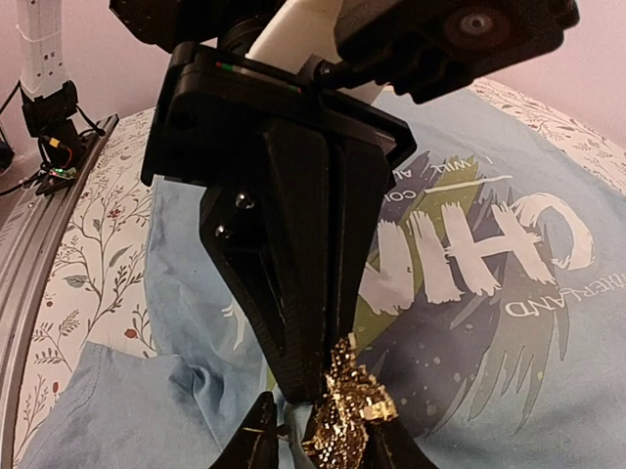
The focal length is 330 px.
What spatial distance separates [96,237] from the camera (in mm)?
277

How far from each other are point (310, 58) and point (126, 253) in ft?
0.767

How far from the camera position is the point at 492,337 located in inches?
6.48

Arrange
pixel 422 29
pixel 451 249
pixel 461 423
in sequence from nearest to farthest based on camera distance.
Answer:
pixel 422 29
pixel 461 423
pixel 451 249

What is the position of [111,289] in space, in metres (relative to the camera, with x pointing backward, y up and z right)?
(-0.224, -0.044, -0.158)

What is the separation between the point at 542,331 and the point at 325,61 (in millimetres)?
185

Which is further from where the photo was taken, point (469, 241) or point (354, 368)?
point (469, 241)

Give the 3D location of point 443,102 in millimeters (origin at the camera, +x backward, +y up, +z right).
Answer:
(-435, 190, 186)

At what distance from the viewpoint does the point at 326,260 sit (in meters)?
0.090

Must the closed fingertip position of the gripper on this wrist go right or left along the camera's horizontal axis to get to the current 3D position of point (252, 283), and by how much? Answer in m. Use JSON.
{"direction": "left", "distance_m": 0.023}

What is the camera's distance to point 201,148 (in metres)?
0.099

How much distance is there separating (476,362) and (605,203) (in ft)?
0.761

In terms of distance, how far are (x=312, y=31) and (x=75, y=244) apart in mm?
307

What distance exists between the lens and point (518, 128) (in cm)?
36.2

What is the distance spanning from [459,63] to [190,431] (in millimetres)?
187

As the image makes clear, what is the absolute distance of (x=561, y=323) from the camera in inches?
6.33

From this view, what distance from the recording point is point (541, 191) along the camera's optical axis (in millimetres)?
259

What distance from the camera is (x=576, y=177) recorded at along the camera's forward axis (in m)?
0.273

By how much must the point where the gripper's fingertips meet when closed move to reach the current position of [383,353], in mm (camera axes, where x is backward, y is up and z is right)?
(-75, -12, 36)

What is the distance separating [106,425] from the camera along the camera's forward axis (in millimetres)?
141

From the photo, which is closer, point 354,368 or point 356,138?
point 354,368

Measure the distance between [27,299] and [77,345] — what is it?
101 millimetres

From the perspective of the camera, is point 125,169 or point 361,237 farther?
point 125,169

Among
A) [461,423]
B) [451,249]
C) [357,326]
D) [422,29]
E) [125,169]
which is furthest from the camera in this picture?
[125,169]

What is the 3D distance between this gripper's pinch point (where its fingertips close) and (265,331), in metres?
0.029

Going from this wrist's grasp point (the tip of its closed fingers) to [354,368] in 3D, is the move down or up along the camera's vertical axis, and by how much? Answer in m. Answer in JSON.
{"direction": "up", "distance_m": 0.018}

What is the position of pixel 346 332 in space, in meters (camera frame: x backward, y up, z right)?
(-0.090, -0.028, 0.009)
